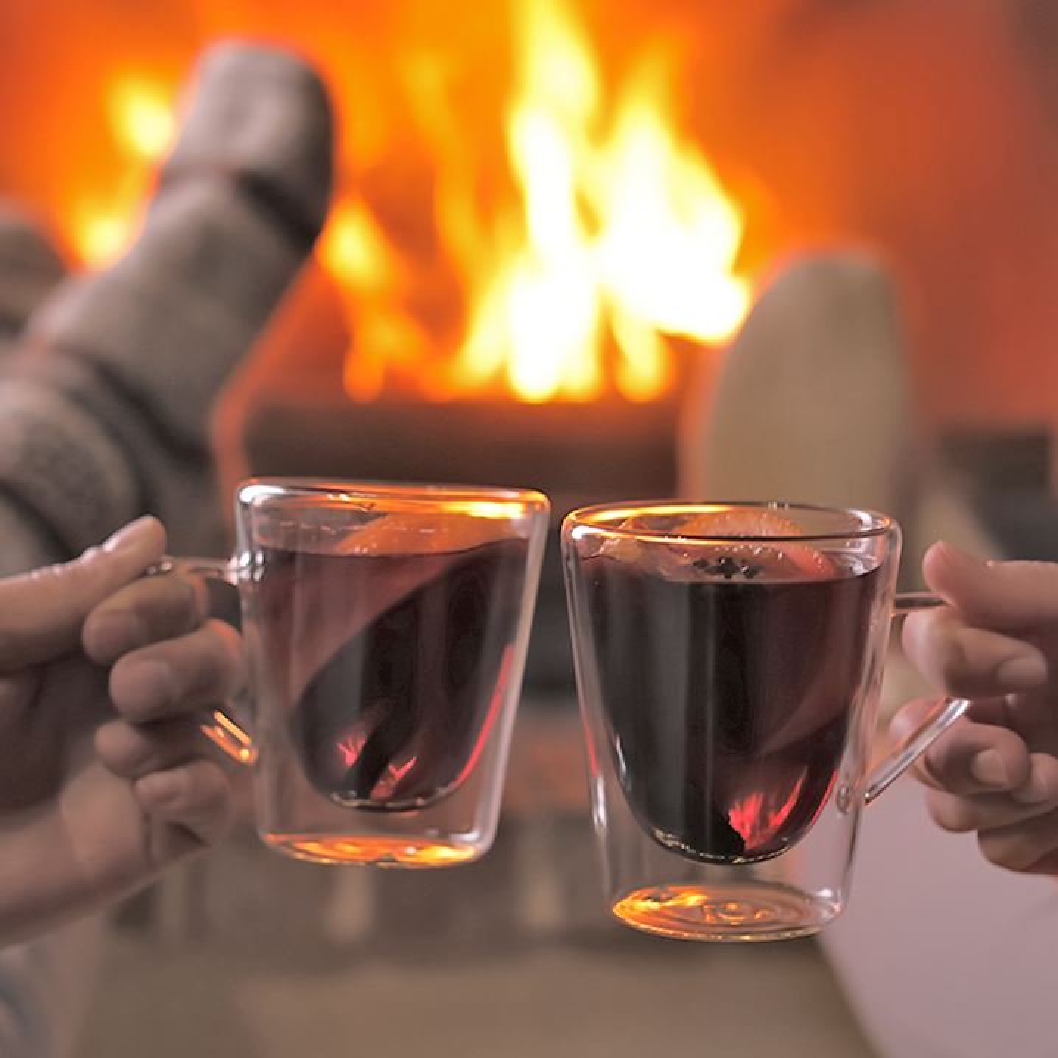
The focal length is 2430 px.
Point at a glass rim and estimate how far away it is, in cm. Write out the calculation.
Position in the image: (663, 507)
Edge pixels: (566, 519), (893, 522)
Span in pixels = √((893 - 566)² + (522 - 519)²) = 327 px
Real span ≈ 8.0 cm
Depth = focal length · real span / span in pixels = 2430 · 8.0 / 327 = 59.4 cm
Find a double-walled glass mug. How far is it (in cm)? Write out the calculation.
Position in the image: (734, 705)
Edge pixels: (731, 937), (734, 504)
Span in pixels = √((734 - 731)² + (937 - 504)²) = 433 px
Real span ≈ 10.5 cm
Depth = focal length · real span / span in pixels = 2430 · 10.5 / 433 = 58.9 cm
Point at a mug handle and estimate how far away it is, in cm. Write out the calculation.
Position in the image: (215, 715)
Edge pixels: (193, 559), (235, 761)
Span in pixels = √((235 - 193)² + (761 - 559)²) = 206 px
Real span ≈ 5.6 cm
Depth = focal length · real span / span in pixels = 2430 · 5.6 / 206 = 66.1 cm
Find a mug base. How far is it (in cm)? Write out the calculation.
Position in the image: (725, 911)
Edge pixels: (610, 908), (837, 911)
Span in pixels = √((837 - 610)² + (911 - 908)²) = 227 px
Real span ≈ 5.7 cm
Depth = focal length · real span / span in pixels = 2430 · 5.7 / 227 = 61.0 cm
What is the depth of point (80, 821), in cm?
67.2
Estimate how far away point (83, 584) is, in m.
0.636
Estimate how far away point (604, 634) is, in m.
0.589
